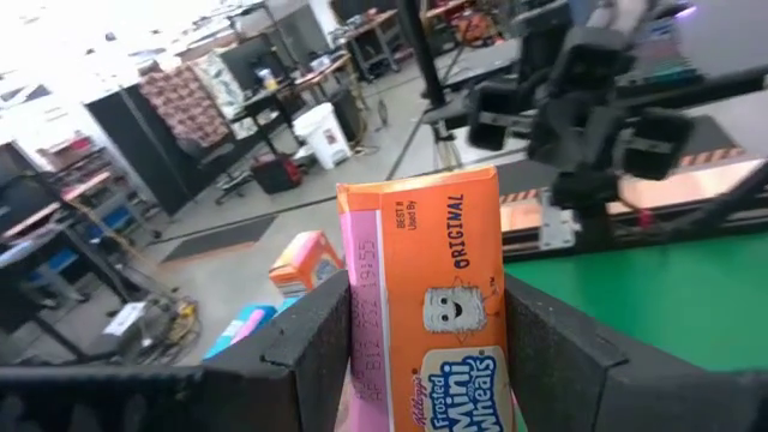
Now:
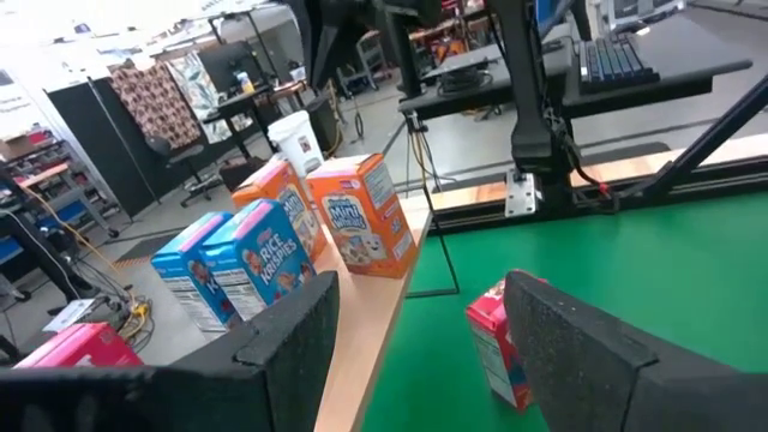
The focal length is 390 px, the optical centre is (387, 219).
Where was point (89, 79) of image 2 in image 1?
[121, 88]
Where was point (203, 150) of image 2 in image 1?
[232, 149]
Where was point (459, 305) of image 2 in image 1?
hidden
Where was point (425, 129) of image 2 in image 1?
[453, 137]
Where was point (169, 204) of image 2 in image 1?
[204, 203]
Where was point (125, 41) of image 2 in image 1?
[150, 44]
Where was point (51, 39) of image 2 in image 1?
[84, 49]
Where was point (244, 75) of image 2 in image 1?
[266, 71]
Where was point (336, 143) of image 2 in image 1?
[361, 132]
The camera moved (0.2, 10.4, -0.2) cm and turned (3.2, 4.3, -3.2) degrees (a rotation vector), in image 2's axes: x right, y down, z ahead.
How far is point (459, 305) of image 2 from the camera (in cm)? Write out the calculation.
Match in image 1: hidden, so can't triangulate
Depth by eye ≈ 55.1 cm
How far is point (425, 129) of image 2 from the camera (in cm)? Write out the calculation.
Match in image 1: (453, 137)
Lens distortion: small
Without the rotation = (453, 137) rotated by (-3.2, -4.3, 3.2) degrees = (426, 163)
Shift in y = 163 - 129 = 34 px
Pixels from centre = 163 - 219 = -56 px
Depth = (focal length · move down - pixels from centre · move ahead) / shift = (390 · 10.4 - (-56) · (-0.2)) / 34 = (4056 - 11.2) / 34 = 4044.8 / 34 = 119.0 cm
